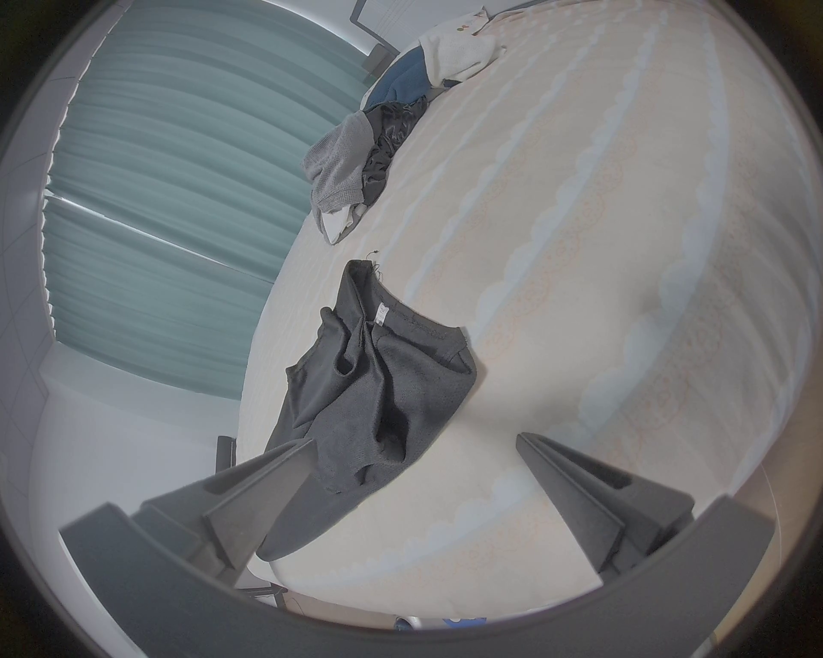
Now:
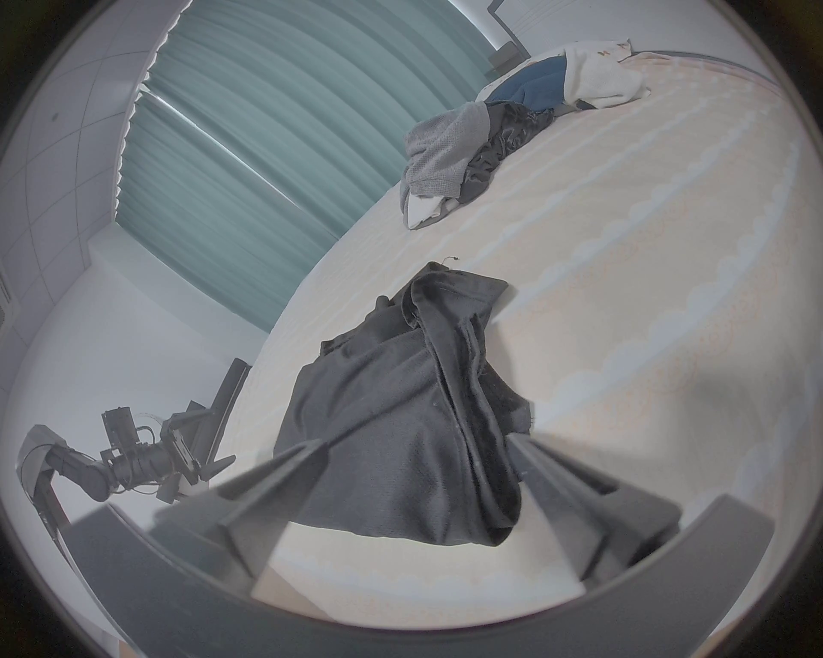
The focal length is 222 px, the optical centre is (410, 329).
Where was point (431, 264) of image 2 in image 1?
[351, 262]
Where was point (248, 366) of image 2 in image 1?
[234, 439]
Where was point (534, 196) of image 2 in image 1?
[422, 176]
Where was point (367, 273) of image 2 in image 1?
[308, 298]
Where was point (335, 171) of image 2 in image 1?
[250, 218]
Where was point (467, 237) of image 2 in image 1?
[380, 231]
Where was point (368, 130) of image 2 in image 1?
[269, 169]
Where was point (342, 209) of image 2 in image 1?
[268, 252]
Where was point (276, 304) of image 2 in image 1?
[237, 367]
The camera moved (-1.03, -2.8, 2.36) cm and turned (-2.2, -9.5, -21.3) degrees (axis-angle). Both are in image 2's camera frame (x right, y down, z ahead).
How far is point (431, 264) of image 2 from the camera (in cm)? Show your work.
Same point in image 1: (351, 262)
Lens distortion: small
Without the rotation = (351, 262) rotated by (2.2, 9.5, 21.3) degrees = (417, 244)
Shift in y = 244 - 264 = -20 px
Pixels from centre = 244 - 329 = -85 px
Depth = (focal length * move down - pixels from centre * move ahead) / shift = (222 * (-2.8) - (-85) * 2.36) / (-20) = (-621.6 - (-200.6)) / (-20) = -421 / (-20) = 21.1 cm
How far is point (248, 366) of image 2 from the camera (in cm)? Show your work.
Same point in image 1: (234, 439)
Lens distortion: too large to triangulate
Depth: about 211.8 cm
